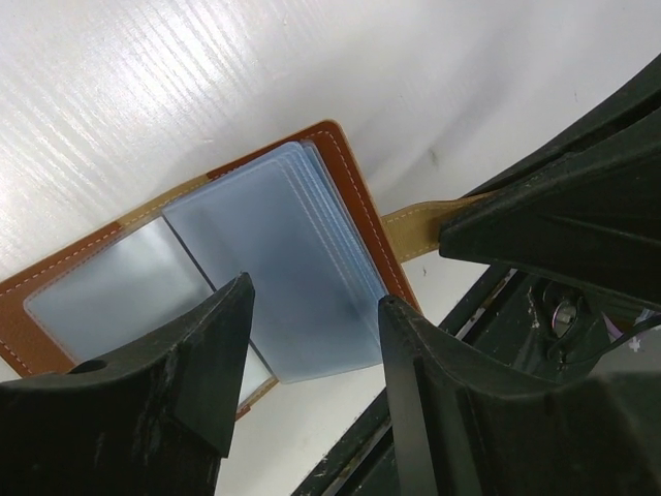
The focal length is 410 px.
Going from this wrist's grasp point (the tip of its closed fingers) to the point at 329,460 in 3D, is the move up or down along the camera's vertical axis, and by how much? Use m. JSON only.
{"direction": "down", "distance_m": 0.099}

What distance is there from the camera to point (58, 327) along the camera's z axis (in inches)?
6.00

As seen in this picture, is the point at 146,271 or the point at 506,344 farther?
the point at 506,344

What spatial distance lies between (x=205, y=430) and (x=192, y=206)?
0.083 m

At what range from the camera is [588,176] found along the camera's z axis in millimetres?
110

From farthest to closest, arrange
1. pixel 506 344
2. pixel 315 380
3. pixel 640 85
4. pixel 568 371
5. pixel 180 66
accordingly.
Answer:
pixel 568 371, pixel 506 344, pixel 315 380, pixel 180 66, pixel 640 85

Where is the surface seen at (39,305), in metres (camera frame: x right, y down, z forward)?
(-0.109, 0.019, 0.149)

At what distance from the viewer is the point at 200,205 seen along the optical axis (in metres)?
0.148

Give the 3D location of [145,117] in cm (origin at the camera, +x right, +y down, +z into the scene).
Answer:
(-7.4, -5.3, 15.8)

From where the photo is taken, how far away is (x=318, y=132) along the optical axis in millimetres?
138

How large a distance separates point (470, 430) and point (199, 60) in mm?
168

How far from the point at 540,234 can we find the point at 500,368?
0.219 ft

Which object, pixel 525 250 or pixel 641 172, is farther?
pixel 525 250

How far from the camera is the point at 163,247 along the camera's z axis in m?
0.167

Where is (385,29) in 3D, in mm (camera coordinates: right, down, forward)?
(27, -114, 205)

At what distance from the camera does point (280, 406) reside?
8.01 inches

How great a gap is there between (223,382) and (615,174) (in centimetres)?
12.1

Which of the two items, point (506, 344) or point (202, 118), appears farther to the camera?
point (506, 344)

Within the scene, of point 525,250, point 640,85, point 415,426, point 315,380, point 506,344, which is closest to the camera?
point 415,426

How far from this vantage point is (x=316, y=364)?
176 millimetres

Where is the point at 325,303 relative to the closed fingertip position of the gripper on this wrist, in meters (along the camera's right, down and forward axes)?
(0.003, 0.001, 0.010)

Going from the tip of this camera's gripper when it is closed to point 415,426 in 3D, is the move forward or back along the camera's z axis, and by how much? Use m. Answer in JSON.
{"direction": "back", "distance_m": 0.060}

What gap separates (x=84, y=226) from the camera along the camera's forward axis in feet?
0.501

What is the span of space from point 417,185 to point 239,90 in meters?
0.108

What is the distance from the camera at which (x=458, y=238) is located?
141 mm

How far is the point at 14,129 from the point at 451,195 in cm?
20.8

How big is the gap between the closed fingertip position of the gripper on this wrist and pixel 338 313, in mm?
15
